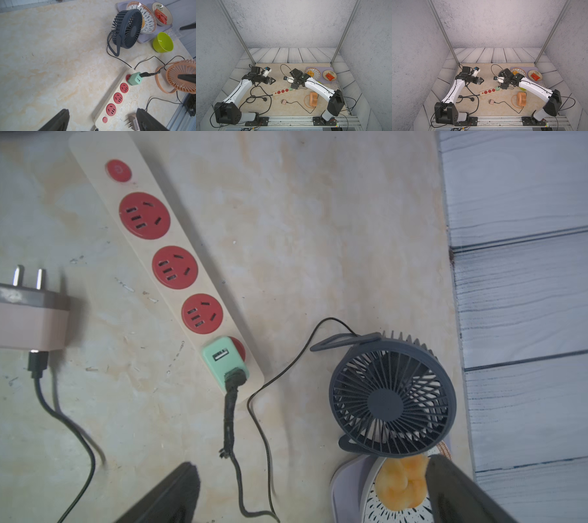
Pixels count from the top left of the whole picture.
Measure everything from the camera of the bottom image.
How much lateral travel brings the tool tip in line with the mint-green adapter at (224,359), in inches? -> left: 2.6 inches
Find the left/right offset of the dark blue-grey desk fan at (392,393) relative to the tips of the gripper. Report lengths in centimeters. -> right: 9.2 centimeters
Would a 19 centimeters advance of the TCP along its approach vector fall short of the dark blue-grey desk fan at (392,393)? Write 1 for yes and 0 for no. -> 0
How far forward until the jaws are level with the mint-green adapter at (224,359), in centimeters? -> roughly 9.1 centimeters
